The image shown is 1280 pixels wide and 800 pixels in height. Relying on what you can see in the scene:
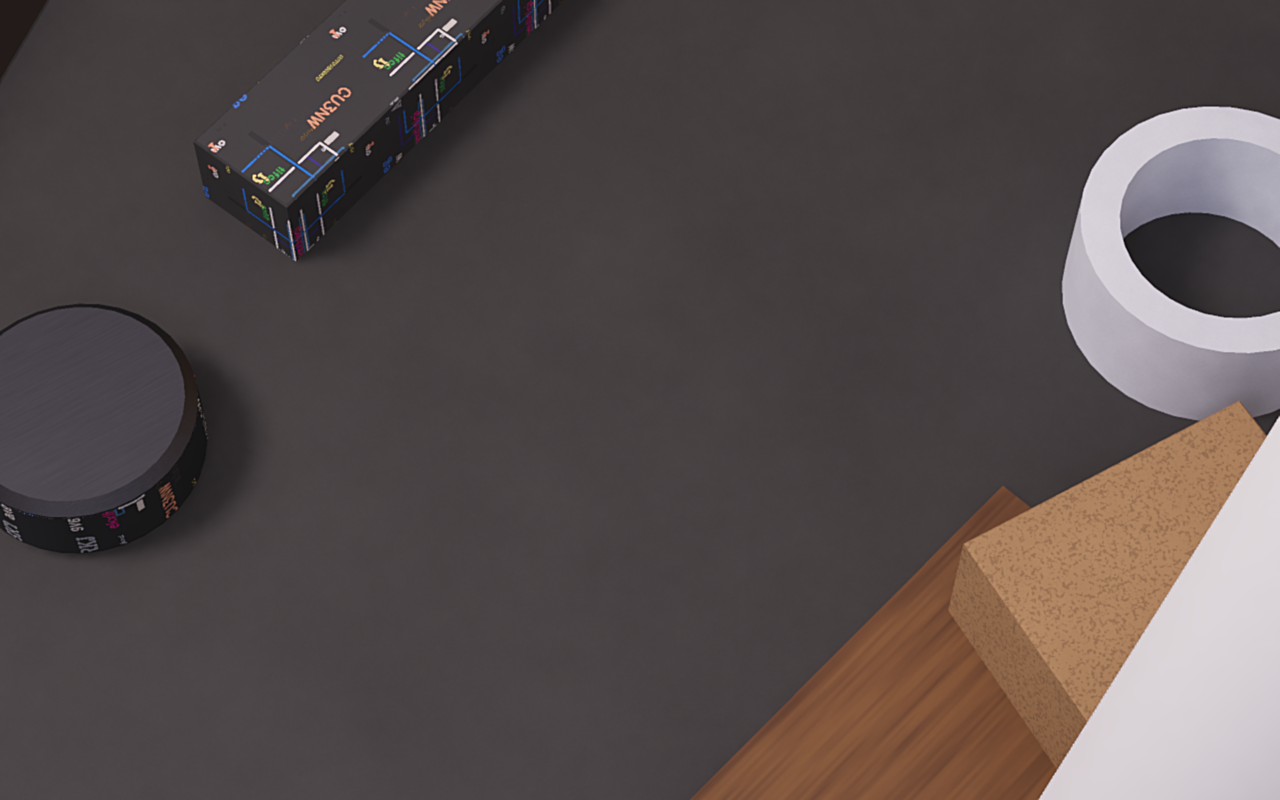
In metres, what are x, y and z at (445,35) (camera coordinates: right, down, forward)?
(-0.072, -0.135, 1.073)

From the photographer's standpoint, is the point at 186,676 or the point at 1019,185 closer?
the point at 186,676

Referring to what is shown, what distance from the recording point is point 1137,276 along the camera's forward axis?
100.9cm

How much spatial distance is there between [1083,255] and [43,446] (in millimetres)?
367

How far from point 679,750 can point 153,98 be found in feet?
1.092

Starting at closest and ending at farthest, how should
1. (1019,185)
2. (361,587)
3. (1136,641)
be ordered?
(1136,641) → (361,587) → (1019,185)

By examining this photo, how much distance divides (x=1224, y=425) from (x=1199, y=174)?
0.126 meters

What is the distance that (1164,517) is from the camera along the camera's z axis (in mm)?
955

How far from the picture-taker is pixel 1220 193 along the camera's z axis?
1.068 meters

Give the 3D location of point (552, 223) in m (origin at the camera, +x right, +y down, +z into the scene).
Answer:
(-0.033, -0.066, 1.076)

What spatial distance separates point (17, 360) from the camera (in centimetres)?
100.4

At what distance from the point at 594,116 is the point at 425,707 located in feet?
0.821

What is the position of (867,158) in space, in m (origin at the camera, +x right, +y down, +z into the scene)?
(0.086, -0.091, 1.092)

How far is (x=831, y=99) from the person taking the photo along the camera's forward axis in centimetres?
110.5

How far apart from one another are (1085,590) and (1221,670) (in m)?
0.457

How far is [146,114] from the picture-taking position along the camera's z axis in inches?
43.27

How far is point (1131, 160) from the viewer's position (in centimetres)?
103.4

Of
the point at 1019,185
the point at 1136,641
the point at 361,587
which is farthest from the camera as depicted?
the point at 1019,185

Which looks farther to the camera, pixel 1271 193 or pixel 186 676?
pixel 1271 193

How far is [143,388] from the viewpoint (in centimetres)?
99.9

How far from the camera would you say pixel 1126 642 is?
93.2 centimetres

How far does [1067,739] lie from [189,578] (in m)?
0.305

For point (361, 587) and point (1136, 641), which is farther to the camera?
point (361, 587)
